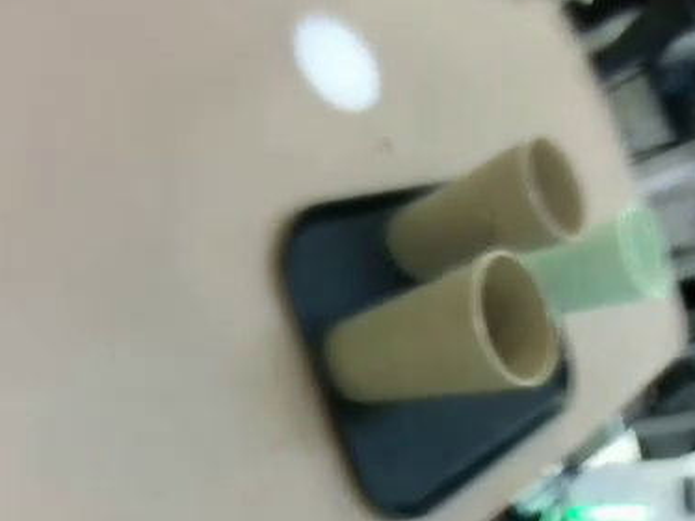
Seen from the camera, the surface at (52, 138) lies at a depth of 41.6 centimeters.
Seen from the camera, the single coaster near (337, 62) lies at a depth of 62.4 centimeters.
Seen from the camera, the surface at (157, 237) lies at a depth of 44.9 centimeters.
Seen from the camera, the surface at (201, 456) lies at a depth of 42.4 centimeters.
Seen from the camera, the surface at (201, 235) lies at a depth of 47.3 centimeters.
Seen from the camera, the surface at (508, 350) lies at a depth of 45.7 centimeters.
